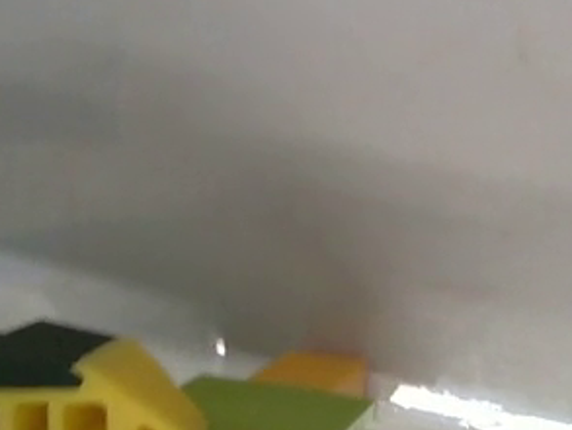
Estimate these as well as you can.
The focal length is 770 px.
> How much distance separates the camera from the orange brick at x=313, y=372?
A: 0.283 metres B: 0.131 metres C: 0.060 metres D: 0.615 metres
A
> Estimate how far from the lens point x=28, y=262 is.
A: 0.745 metres B: 1.538 metres C: 0.360 metres
C
> Can you tell how far point x=420, y=30 is from the camera?
A: 0.464 metres B: 0.276 metres C: 0.165 metres
B
